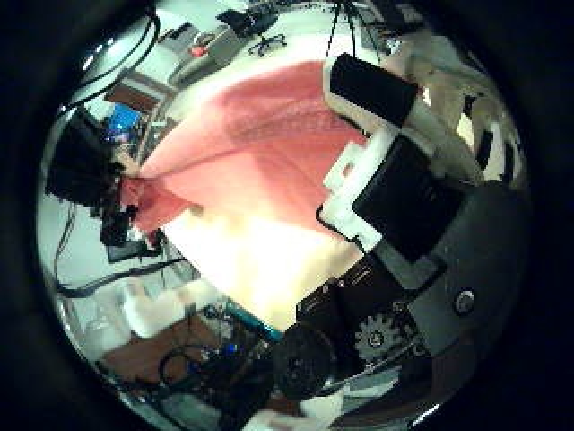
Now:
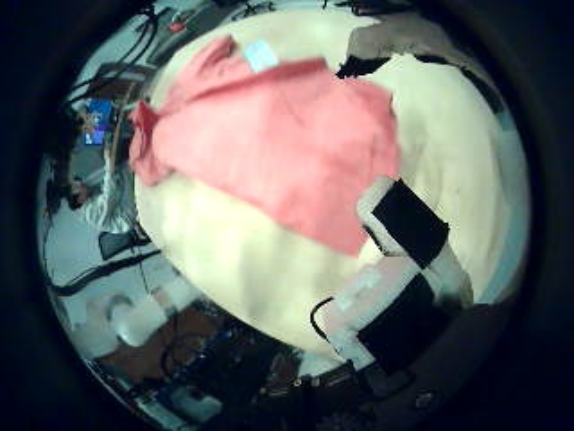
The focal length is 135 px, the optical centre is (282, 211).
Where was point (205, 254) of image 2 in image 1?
[237, 254]
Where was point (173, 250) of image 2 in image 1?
[200, 254]
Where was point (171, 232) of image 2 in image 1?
[202, 238]
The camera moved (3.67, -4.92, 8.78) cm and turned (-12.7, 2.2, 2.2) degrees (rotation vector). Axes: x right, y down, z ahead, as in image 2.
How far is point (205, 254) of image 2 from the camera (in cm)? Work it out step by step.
In image 1: (237, 254)
Lens distortion: too large to triangulate
Estimated depth ≈ 25.7 cm
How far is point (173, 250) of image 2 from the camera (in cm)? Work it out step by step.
In image 1: (200, 254)
Lens distortion: too large to triangulate
Estimated depth ≈ 31.6 cm
